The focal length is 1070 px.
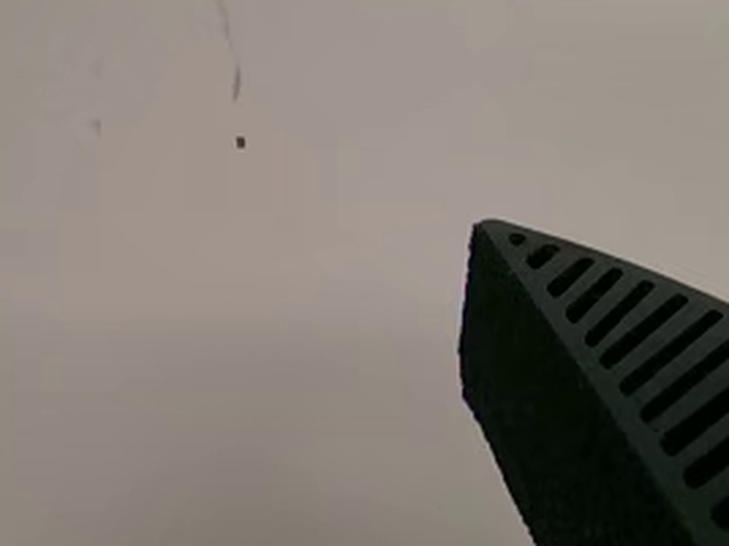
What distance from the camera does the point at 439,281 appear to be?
386 millimetres

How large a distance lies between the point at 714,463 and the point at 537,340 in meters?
0.024

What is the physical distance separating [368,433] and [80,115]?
0.174m

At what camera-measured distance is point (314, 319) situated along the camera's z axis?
366 millimetres

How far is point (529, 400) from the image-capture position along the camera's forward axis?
11.4cm

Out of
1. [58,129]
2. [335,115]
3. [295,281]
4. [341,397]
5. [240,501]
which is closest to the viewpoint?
[240,501]

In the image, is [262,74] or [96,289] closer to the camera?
[96,289]

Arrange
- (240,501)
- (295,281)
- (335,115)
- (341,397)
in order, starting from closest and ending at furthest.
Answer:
1. (240,501)
2. (341,397)
3. (295,281)
4. (335,115)

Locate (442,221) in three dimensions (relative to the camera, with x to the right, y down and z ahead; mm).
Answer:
(28, -19, 405)

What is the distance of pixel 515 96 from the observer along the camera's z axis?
0.458 meters

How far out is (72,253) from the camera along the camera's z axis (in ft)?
1.202

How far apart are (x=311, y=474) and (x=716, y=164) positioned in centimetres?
22.3

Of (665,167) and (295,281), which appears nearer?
(295,281)

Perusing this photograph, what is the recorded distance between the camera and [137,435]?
0.326 m

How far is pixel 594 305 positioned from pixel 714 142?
1.219ft

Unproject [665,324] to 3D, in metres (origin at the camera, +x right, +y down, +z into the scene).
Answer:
(0.028, 0.005, 0.105)

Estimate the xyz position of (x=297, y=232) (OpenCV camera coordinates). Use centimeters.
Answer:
(-2.5, -1.5, 38.9)

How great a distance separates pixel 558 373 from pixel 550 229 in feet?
1.016

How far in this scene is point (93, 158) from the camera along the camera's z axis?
0.396 m

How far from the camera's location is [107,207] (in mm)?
382

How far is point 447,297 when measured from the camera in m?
0.382

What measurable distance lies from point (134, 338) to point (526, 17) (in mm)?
249

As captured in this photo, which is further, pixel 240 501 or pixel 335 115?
pixel 335 115
